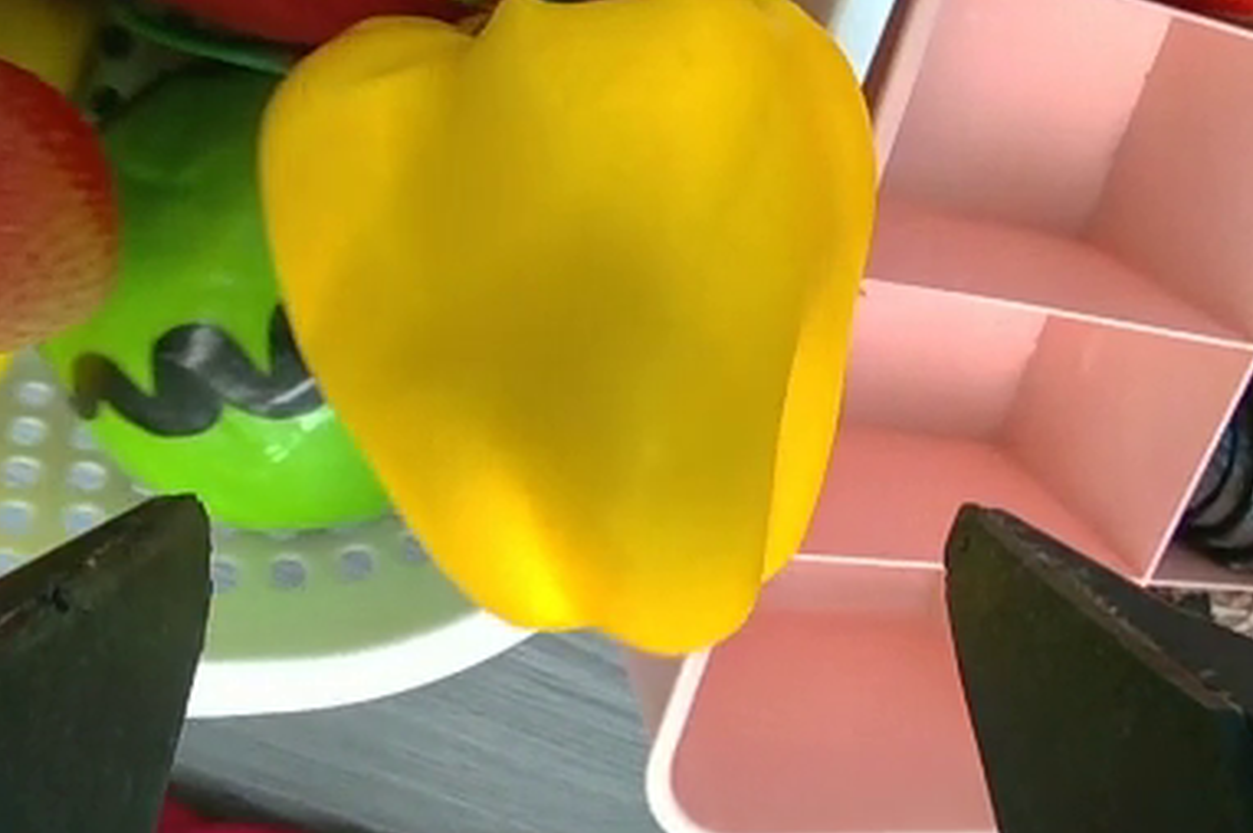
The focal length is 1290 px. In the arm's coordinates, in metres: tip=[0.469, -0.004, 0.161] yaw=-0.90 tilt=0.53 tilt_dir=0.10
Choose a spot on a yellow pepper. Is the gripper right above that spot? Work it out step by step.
Yellow pepper: at (575, 290)
Where the gripper would land: (564, 511)
Gap right in the picture ≈ 0.000 m
Gap up in the picture ≈ 0.029 m
Picture right, in the arm's axes = (cos(yaw), sin(yaw)) = (cos(-0.90), sin(-0.90)) = (0.622, -0.783)
Picture up, in the arm's axes = (-sin(yaw), cos(yaw)) = (0.783, 0.622)
Move = gap right × picture right + gap up × picture up = 0.000 × (0.622, -0.783) + 0.029 × (0.783, 0.622) = (0.023, 0.018) m
New position = tip + move = (0.469, -0.004) + (0.023, 0.018) = (0.492, 0.014) m
Length of the move = √(0.023² + 0.018²) = 0.029 m
Lined up (within 0.02 m)? 0.029 ≥ 0.02, so no
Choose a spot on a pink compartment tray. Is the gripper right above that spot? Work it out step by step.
Pink compartment tray: at (1087, 142)
Where the gripper would land: (564, 511)
Gap right in the picture ≈ 0.169 m
Gap up in the picture ≈ -0.001 m
Picture right, in the arm's axes = (cos(yaw), sin(yaw)) = (cos(-0.90), sin(-0.90)) = (0.622, -0.783)
Picture up, in the arm's axes = (-sin(yaw), cos(yaw)) = (0.783, 0.622)
Move = gap right × picture right + gap up × picture up = 0.169 × (0.622, -0.783) + (-0.001) × (0.783, 0.622) = (0.104, -0.133) m
New position = tip + move = (0.469, -0.004) + (0.104, -0.133) = (0.573, -0.137) m
Length of the move = √(0.104² + (-0.133)²) = 0.169 m
Lined up (within 0.02 m)? 0.169 ≥ 0.02, so no
